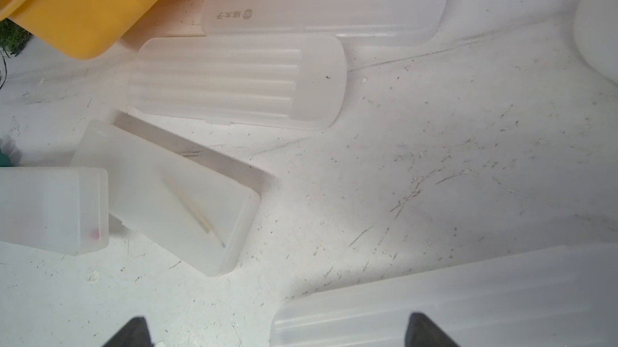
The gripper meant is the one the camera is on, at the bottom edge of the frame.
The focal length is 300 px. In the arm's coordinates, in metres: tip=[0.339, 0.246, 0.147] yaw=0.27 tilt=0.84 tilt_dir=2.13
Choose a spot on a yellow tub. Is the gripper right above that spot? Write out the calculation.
Yellow tub: at (78, 7)
Spot straight below the gripper: (330, 300)
Gap right in the image ≈ -0.183 m
Gap up in the image ≈ 0.211 m
Image right, in the arm's axes = (cos(yaw), sin(yaw)) = (cos(0.27), sin(0.27)) = (0.964, 0.267)
Image up, in the arm's axes = (-sin(yaw), cos(yaw)) = (-0.267, 0.964)
Move = gap right * image right + gap up * image up = -0.183 * (0.964, 0.267) + 0.211 * (-0.267, 0.964) = (-0.233, 0.155) m
Target = tip + move = (0.339, 0.246) + (-0.233, 0.155) = (0.106, 0.401) m
Distance to move = sqrt((-0.233)^2 + 0.155^2) = 0.280 m
Lined up (within 0.02 m)? 0.280 >= 0.02, so no
